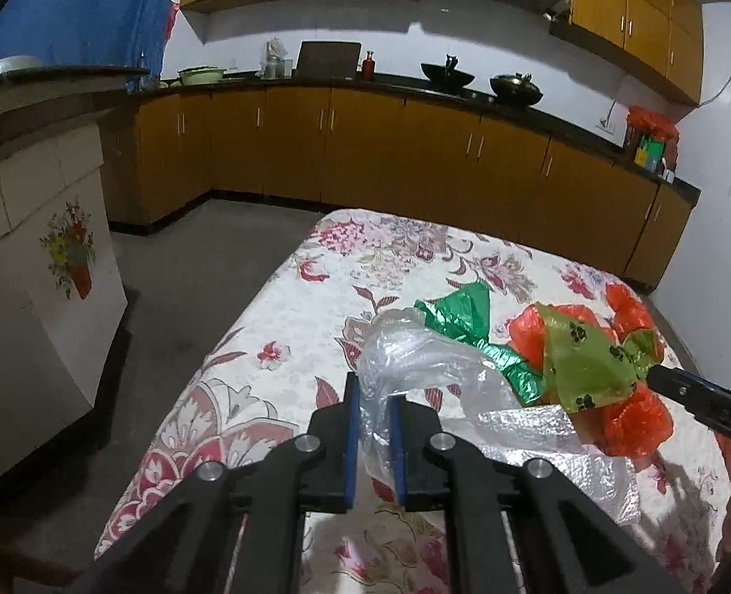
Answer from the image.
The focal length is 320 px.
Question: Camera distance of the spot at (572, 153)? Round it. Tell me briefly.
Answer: It's about 1.3 metres away.

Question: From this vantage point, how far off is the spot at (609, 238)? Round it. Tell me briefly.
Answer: Somewhere near 1.5 metres.

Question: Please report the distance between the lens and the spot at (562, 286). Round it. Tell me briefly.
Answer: Close to 0.4 metres.

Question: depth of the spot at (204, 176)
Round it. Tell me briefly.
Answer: That's 1.7 metres.

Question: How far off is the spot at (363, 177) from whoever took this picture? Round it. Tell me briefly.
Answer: About 1.6 metres.

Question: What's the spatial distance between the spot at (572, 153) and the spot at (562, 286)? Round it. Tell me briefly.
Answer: Around 1.4 metres, point to point.

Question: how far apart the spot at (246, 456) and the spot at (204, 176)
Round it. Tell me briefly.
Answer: Around 2.0 metres.

